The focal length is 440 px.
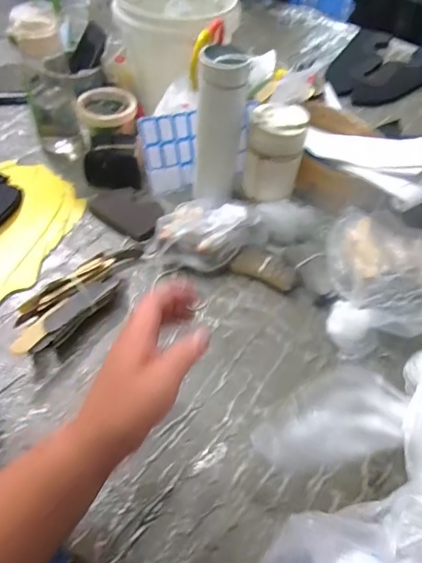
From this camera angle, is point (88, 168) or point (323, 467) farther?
point (88, 168)

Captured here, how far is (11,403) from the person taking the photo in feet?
1.579

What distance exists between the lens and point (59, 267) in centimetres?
59.4

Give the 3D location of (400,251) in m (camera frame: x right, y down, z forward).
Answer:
(0.249, -0.040, 0.560)

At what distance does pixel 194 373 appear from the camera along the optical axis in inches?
20.20

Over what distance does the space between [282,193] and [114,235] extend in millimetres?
256

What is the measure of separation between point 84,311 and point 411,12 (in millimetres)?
1454

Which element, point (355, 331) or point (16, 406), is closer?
point (16, 406)

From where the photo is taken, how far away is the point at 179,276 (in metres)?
0.603

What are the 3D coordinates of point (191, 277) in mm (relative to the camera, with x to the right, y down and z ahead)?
(-25, -7, 601)

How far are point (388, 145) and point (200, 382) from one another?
0.416 meters

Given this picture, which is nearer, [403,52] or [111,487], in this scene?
[111,487]

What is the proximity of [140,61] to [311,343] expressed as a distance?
1.763ft

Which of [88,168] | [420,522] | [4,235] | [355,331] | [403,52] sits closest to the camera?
[420,522]

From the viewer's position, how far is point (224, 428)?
47.5 centimetres

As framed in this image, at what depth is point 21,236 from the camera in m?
0.608

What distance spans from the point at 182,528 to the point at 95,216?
429mm

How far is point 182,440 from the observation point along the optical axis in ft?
1.526

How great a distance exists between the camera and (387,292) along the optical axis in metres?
0.522

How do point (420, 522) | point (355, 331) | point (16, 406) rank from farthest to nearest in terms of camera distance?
point (355, 331)
point (16, 406)
point (420, 522)

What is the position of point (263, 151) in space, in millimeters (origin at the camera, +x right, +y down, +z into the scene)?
(72, -179, 586)

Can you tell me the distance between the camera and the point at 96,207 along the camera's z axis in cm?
66.3

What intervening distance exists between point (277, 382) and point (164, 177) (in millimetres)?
364
